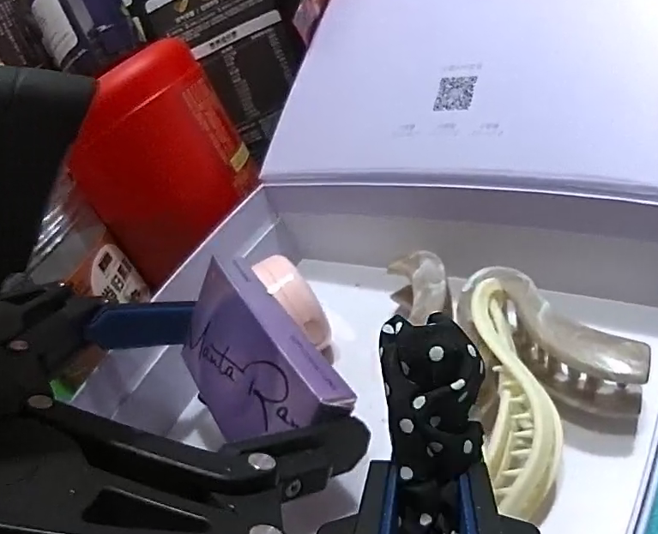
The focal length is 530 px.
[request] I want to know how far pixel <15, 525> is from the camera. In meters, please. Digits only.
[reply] 0.079
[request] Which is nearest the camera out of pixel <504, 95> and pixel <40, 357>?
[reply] pixel <40, 357>
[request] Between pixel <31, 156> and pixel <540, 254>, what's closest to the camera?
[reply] pixel <31, 156>
